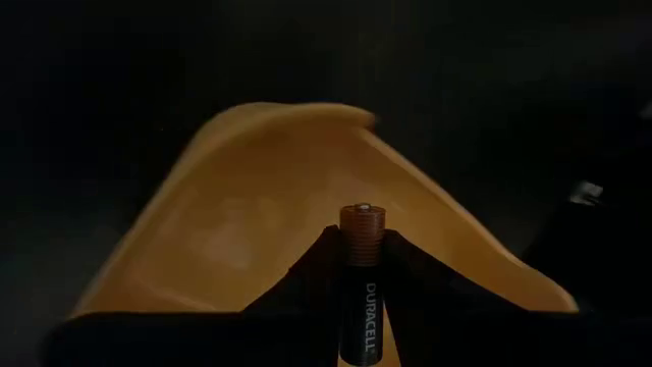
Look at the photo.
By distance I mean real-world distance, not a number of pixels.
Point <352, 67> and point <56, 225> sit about 110 mm from each other.
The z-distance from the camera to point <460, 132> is 151 mm.
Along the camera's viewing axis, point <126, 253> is 111 mm out.
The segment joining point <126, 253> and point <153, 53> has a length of 66 mm.
